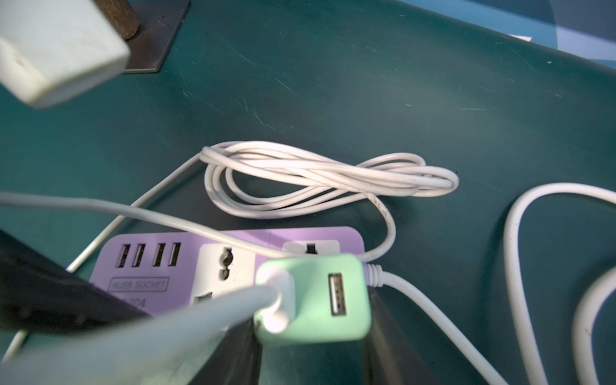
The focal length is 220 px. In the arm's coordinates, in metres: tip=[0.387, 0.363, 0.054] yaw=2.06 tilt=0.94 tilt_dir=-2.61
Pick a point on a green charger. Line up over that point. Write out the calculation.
Green charger: at (313, 300)
Going straight down, the gripper lands at: (309, 303)
Error right in the image ≈ 0.002 m
Error up in the image ≈ 0.002 m
Image right, in the arm's axes = (cos(yaw), sin(yaw)) = (cos(2.06), sin(2.06)) = (-0.470, 0.883)
Image up, in the arm's axes = (-sin(yaw), cos(yaw)) = (-0.883, -0.470)
Move = error right × image right + error up × image up = 0.002 × (-0.470, 0.883) + 0.002 × (-0.883, -0.470) = (-0.003, 0.001) m
New position = tip + move = (0.387, 0.363) + (-0.003, 0.001) = (0.384, 0.364) m
Distance to move = √((-0.003)² + 0.001²) = 0.003 m
Lined up to begin with (within 0.02 m)? 0.003 < 0.02, so yes
